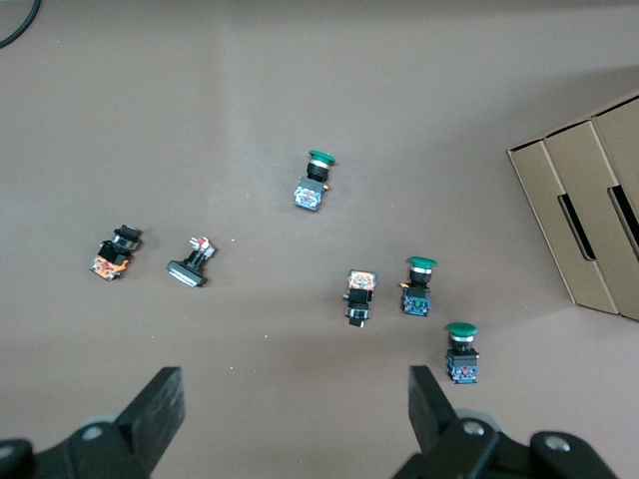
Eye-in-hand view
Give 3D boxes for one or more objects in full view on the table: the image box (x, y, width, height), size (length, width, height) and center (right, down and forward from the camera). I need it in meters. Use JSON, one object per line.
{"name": "small robot figure", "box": [91, 225, 50, 56], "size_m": [0.078, 0.038, 0.034], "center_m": [-0.276, 0.017, 0.533]}
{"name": "small robot figure", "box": [167, 237, 49, 50], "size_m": [0.065, 0.051, 0.031], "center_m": [-0.167, 0.031, 0.533]}
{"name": "small robot figure", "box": [294, 151, 41, 60], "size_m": [0.078, 0.038, 0.025], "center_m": [-0.006, -0.079, 0.531]}
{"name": "small robot figure", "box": [399, 256, 37, 60], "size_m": [0.077, 0.039, 0.026], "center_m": [0.132, 0.063, 0.531]}
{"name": "small robot figure", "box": [342, 269, 34, 59], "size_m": [0.077, 0.037, 0.024], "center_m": [0.053, 0.080, 0.534]}

